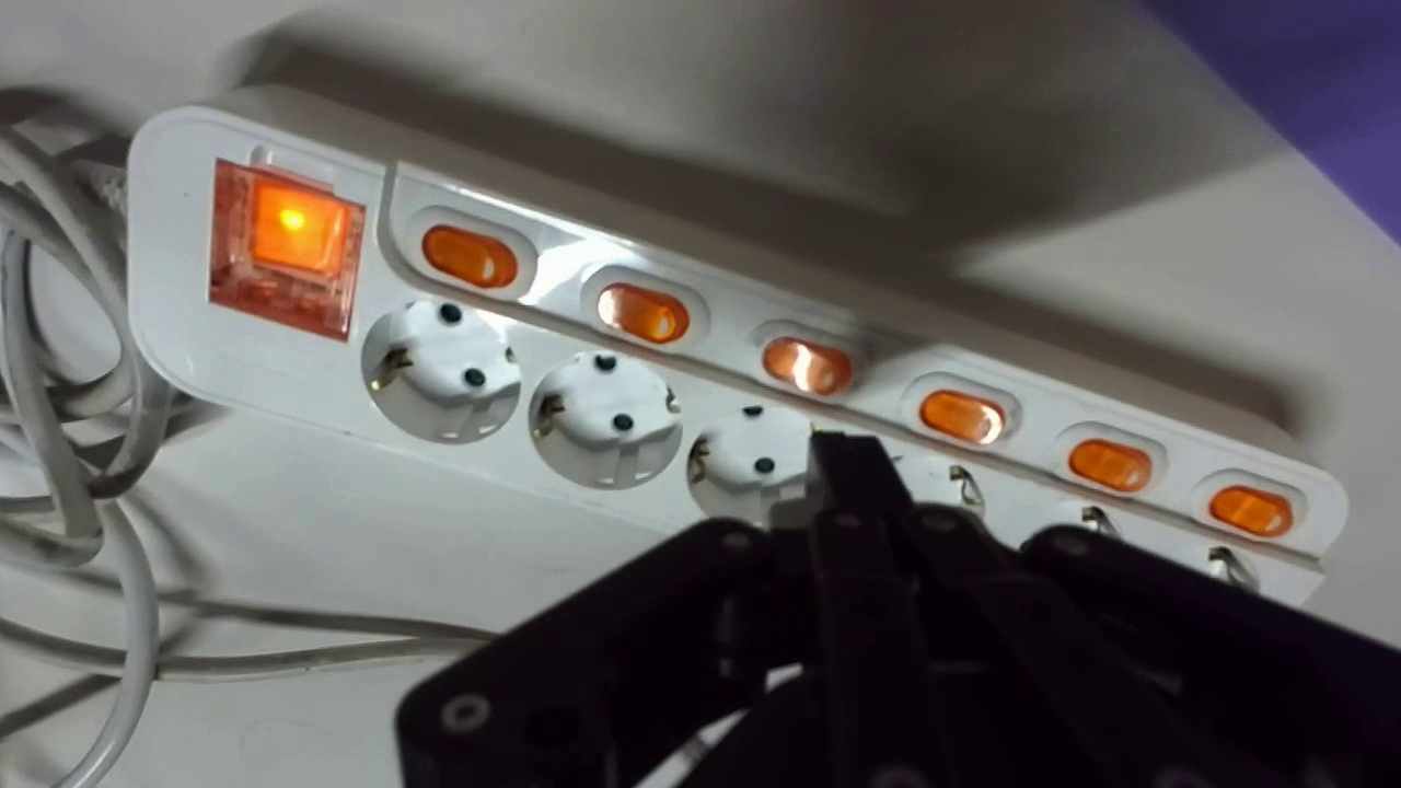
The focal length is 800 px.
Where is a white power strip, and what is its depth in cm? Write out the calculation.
Position in the image: (279, 351)
Endpoints: (129, 205), (1315, 586)
Size in the image = √((1315 - 129)² + (586 - 205)²) = 1246 px
True size ≈ 31.2 cm
Distance = focal length · true size / size in the image = 800 · 31.2 / 1246 = 20.0 cm
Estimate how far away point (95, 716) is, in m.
0.315
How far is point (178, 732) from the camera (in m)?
0.317
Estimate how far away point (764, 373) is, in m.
0.200
